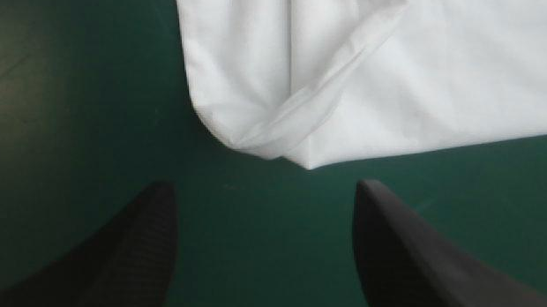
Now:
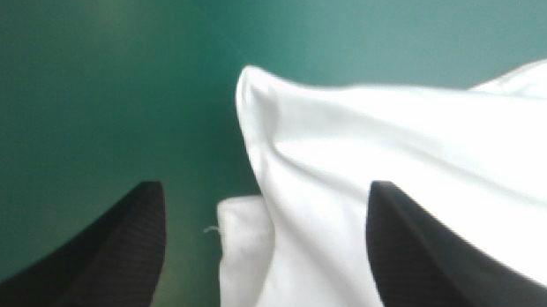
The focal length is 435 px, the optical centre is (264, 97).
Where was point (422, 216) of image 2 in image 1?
on the gripper
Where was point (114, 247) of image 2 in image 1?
on the gripper
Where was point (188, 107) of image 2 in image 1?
out of view
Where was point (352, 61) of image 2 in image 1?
out of view
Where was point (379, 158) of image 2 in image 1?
out of view
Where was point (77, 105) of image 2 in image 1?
out of view
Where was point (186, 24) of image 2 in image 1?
out of view
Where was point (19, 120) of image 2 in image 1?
out of view
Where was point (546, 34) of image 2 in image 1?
out of view
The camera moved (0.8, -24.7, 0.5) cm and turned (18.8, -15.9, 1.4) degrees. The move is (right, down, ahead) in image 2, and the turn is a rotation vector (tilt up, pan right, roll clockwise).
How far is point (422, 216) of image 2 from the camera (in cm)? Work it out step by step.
Same point in image 1: it moves with the camera, so can't triangulate
Depth by eye ≈ 9.6 cm
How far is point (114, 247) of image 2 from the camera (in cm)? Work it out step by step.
Same point in image 1: it moves with the camera, so can't triangulate
Depth by eye ≈ 8.5 cm
